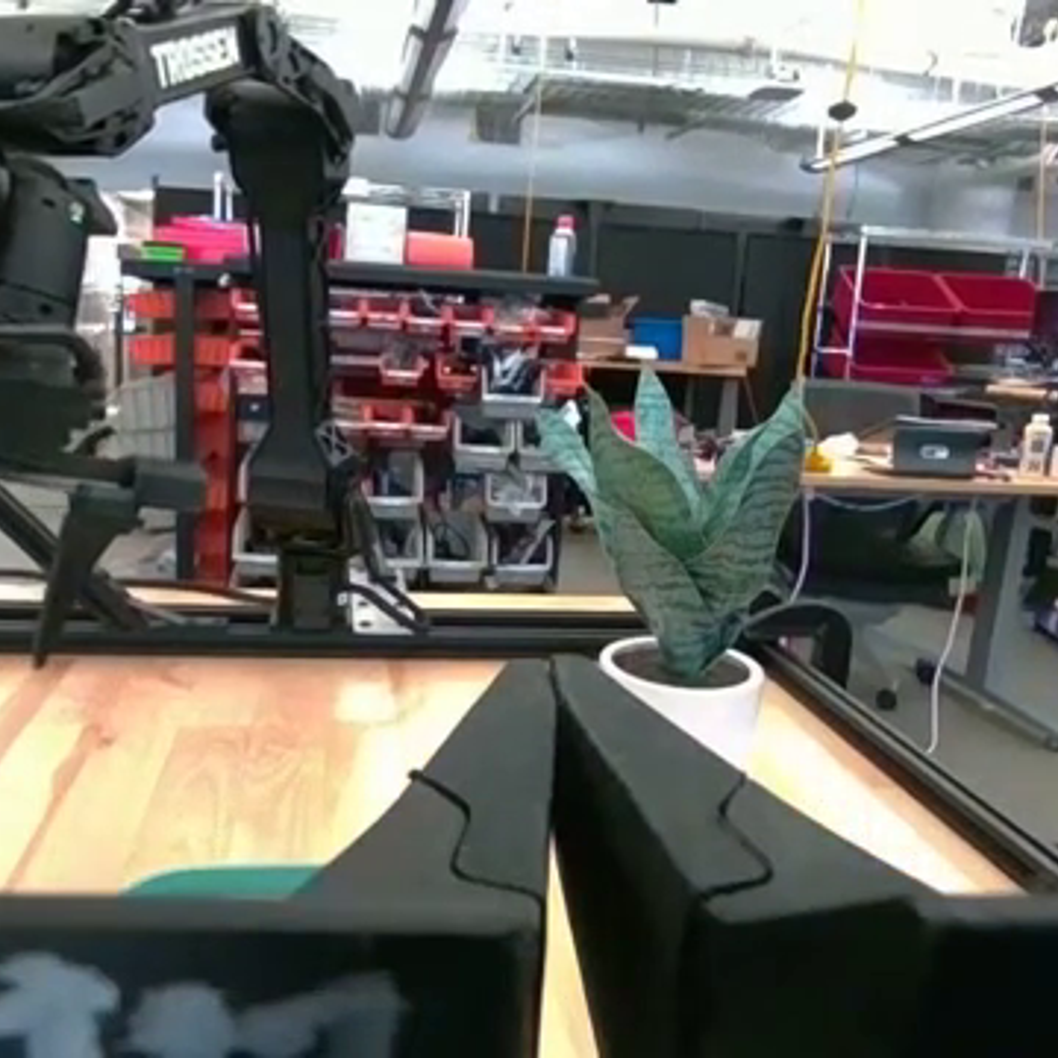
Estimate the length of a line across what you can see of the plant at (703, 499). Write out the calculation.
Real size ≈ 11.4 cm
Endpoints: (609, 552), (804, 443)
Size in the image = √((804 - 609)² + (552 - 443)²) = 223 px
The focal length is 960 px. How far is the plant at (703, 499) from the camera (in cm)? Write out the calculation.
Distance from the camera = focal length × real size / size in the image = 960 × 11.4 / 223 = 49.1 cm
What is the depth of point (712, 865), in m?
0.061
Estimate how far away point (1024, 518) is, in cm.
287.1
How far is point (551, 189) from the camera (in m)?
4.852
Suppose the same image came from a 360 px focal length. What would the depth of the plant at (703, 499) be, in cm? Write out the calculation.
Distance from the camera = focal length × real size / size in the image = 360 × 11.4 / 223 = 18.4 cm
